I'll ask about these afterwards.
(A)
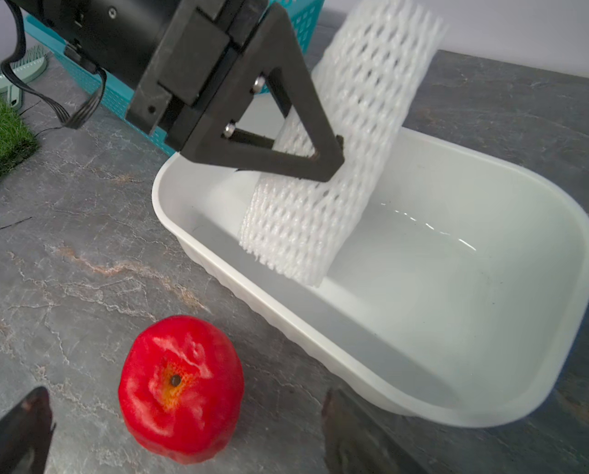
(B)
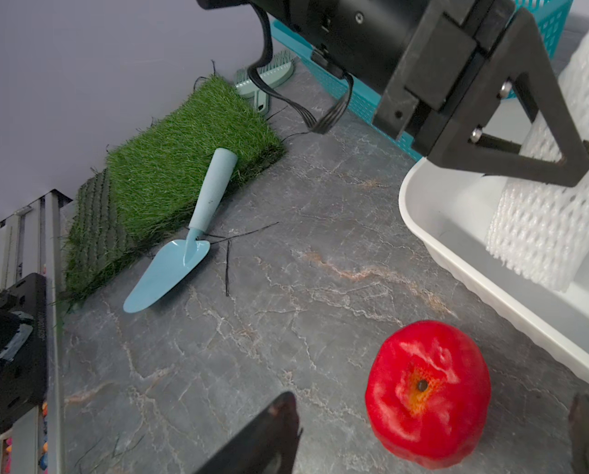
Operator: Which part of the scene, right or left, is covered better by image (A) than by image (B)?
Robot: right
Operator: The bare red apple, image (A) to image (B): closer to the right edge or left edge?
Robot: right edge
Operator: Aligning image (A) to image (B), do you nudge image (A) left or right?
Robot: right
